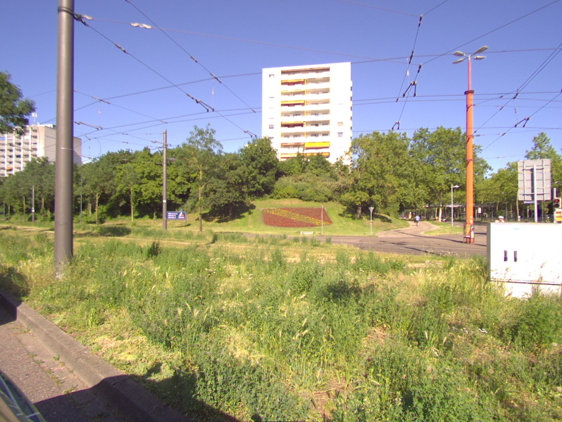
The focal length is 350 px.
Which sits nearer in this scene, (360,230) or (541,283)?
(541,283)

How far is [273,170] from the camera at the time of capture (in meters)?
53.4

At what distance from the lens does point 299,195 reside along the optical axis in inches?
2100

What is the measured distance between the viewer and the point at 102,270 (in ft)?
23.8

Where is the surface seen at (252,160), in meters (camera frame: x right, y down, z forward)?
(-4.29, -7.42, 53.01)

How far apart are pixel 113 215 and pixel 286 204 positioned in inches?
1365

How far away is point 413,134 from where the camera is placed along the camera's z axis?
249ft

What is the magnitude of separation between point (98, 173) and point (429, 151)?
2613 inches

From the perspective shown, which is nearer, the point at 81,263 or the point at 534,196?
the point at 81,263

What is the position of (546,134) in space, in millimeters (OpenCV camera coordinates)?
(40993, -11430, 53866)

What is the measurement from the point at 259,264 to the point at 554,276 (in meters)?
6.67

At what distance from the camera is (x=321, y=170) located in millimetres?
63175

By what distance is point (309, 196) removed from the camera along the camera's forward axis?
5298 cm

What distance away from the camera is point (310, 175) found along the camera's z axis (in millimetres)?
57339

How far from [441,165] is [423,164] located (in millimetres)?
4587

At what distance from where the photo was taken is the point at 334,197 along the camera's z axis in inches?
2120

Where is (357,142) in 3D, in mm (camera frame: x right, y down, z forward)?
(10114, -8694, 46126)

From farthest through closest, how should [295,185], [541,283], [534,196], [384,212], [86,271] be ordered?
[384,212] → [295,185] → [534,196] → [86,271] → [541,283]

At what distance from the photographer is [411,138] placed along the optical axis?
243 feet

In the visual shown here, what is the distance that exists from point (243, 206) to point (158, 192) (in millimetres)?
12623

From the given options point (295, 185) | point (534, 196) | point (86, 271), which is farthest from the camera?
point (295, 185)

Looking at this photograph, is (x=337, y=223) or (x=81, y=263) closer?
(x=81, y=263)

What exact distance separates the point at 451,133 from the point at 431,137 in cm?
412
